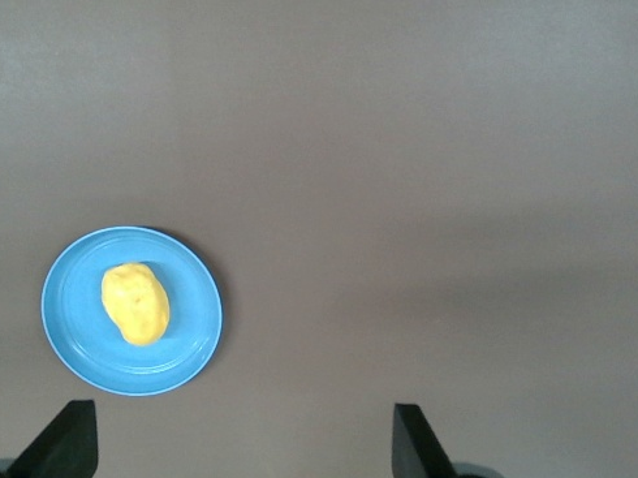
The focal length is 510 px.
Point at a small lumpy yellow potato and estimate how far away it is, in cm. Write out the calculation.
Position in the image: (133, 297)
Endpoints: (113, 268), (160, 337)
Span in pixels = sqrt((160 - 113)^2 + (337 - 268)^2) = 83 px
Actual span: about 8.8 cm
Depth = focal length * actual span / span in pixels = 510 * 8.8 / 83 = 54.1 cm
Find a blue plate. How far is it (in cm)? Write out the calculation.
Position in the image: (87, 340)
Endpoints: (42, 311), (220, 311)
Span in pixels = 220 - 42 = 178 px
Actual span: about 19.8 cm
Depth = focal length * actual span / span in pixels = 510 * 19.8 / 178 = 56.7 cm
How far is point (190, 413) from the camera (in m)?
0.601
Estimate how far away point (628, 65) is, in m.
0.524
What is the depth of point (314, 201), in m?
0.551
